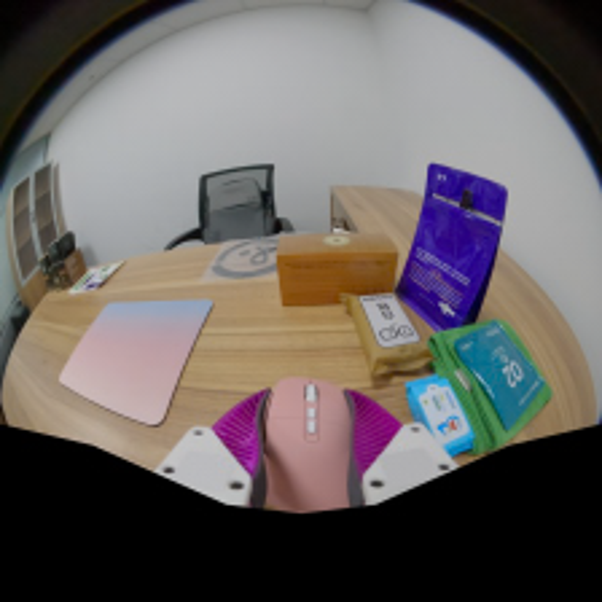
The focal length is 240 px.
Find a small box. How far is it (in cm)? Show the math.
Position in the image: (313, 267)
Opposite edges: (278, 270), (393, 270)
Span in pixels = 393 - 278 = 115 px
True span ~ 14.7 cm
Depth = focal length * true span / span in pixels = 240 * 14.7 / 115 = 30.7 cm
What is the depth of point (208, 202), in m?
1.03
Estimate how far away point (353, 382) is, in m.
0.21
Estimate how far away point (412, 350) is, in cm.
19.9
